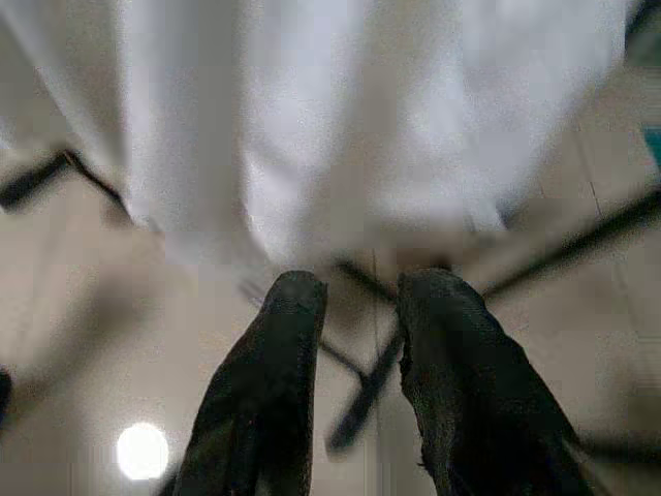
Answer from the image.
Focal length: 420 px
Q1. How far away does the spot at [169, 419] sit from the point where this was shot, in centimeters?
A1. 62.1 centimeters

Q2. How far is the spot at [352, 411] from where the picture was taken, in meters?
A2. 0.645 meters

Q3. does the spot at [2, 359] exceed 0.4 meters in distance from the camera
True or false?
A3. true

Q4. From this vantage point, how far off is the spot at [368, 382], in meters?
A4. 0.662 meters

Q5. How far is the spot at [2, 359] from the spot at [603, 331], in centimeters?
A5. 105.6 centimeters

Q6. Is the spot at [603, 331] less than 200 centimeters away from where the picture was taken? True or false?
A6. true

